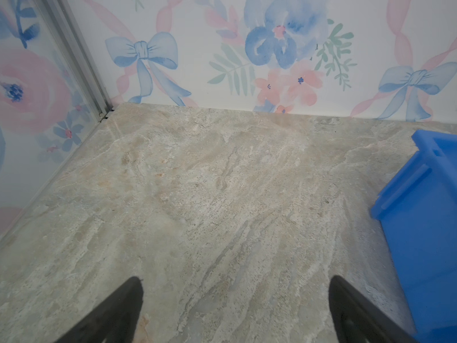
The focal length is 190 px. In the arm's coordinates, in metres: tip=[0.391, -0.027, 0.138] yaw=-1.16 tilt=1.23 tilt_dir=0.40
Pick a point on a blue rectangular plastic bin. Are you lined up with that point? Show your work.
Blue rectangular plastic bin: at (442, 209)
Going straight down, the gripper lands at: (231, 328)
Error right in the picture ≈ 0.186 m
Error up in the picture ≈ 0.066 m
Picture right, in the arm's axes = (cos(yaw), sin(yaw)) = (cos(-1.16), sin(-1.16)) = (0.399, -0.917)
Picture up, in the arm's axes = (-sin(yaw), cos(yaw)) = (0.917, 0.399)
Move = error right · picture right + error up · picture up = 0.186 · (0.399, -0.917) + 0.066 · (0.917, 0.399) = (0.135, -0.144) m
Target = tip + move = (0.391, -0.027) + (0.135, -0.144) = (0.526, -0.171) m
Distance to move = √(0.135² + (-0.144)²) = 0.197 m
Lined up (within 0.02 m)? 0.197 ≥ 0.02, so no
